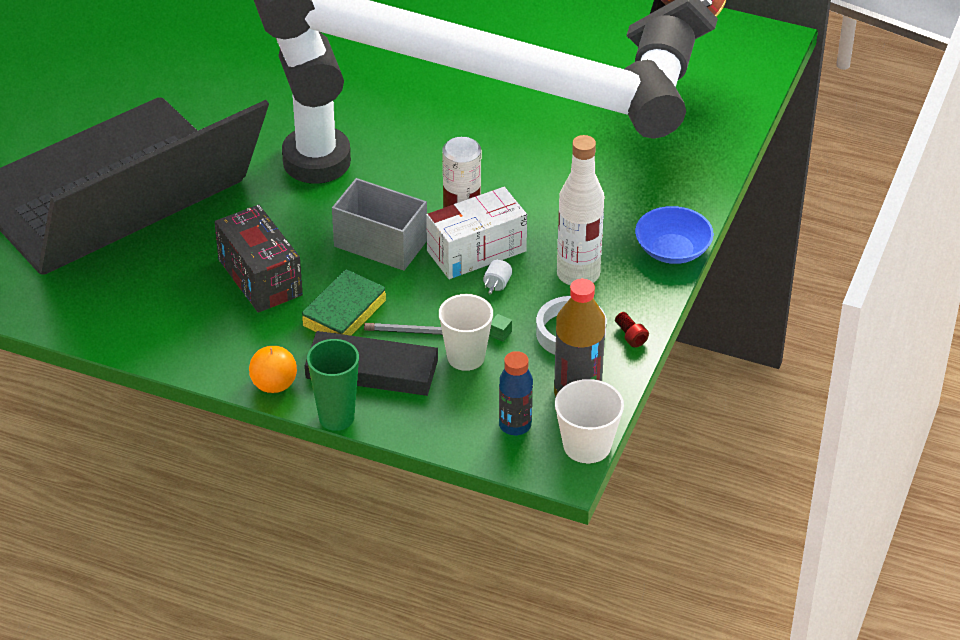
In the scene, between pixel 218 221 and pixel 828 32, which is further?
pixel 828 32

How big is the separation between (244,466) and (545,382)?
103.2 centimetres

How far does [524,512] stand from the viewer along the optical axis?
3832 millimetres

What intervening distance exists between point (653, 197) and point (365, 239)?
425mm

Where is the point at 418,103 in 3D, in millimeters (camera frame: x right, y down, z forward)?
(-92, -322, 3420)

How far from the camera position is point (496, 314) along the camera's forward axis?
10.169ft

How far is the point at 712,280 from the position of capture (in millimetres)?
3989

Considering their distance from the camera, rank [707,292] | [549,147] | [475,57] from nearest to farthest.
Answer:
[475,57], [549,147], [707,292]

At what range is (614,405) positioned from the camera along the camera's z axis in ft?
9.514

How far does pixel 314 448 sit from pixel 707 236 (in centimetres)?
102.1

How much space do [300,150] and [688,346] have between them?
108.3 centimetres

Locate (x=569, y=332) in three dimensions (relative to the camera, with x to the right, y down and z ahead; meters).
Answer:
(0.112, 0.016, 2.886)

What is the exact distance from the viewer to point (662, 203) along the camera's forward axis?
326.1cm

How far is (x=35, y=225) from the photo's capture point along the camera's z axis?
10.517 feet

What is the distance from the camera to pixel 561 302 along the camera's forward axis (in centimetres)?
308.4

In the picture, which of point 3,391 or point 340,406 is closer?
point 340,406

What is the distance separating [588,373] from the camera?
293.3cm
